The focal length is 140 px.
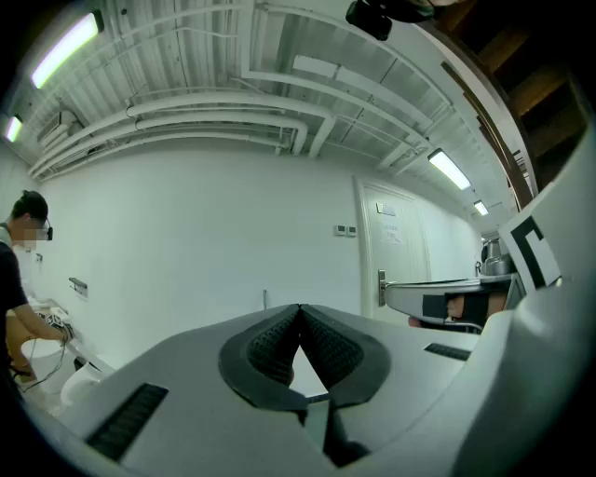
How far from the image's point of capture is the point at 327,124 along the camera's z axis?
994 millimetres

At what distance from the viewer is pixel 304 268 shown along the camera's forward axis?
1086mm

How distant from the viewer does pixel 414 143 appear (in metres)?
1.232

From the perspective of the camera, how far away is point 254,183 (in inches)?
46.12

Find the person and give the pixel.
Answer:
(9, 281)

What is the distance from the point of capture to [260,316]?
8.3 cm

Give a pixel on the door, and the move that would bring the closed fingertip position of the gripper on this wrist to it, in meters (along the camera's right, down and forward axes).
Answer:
(397, 251), offset (1.117, 0.104, 1.294)

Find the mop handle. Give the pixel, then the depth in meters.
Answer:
(265, 299), 0.952 meters

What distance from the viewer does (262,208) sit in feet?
3.705

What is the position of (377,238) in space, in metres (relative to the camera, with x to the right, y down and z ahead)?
(0.835, 0.018, 1.364)

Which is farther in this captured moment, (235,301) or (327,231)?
(327,231)

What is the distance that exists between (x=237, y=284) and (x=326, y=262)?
0.719m

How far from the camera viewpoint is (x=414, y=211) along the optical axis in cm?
169.1

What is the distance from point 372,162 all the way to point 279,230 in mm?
1667

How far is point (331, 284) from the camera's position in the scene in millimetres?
1109

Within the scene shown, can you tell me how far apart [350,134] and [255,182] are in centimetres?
135.8

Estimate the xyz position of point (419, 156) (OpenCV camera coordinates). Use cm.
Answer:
(163.0, -109.4, 138.2)

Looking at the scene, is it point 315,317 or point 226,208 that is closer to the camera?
point 315,317

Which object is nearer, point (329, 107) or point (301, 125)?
point (329, 107)

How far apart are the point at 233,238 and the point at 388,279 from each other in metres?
1.519
